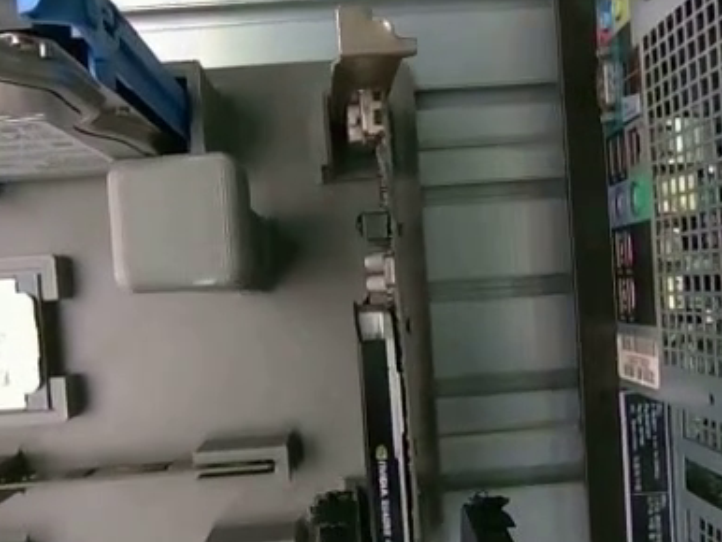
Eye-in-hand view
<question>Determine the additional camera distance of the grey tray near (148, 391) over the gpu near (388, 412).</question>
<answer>Relative to the gpu near (388, 412), the grey tray near (148, 391) is further back by 7.4 cm.</answer>
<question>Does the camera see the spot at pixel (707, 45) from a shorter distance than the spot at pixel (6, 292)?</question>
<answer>Yes</answer>
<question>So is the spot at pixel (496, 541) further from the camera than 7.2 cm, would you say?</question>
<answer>Yes</answer>
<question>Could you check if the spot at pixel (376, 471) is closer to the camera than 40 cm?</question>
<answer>Yes</answer>
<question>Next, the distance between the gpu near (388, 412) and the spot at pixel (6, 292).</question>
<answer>The distance of the gpu near (388, 412) from the spot at pixel (6, 292) is about 16.0 cm.</answer>
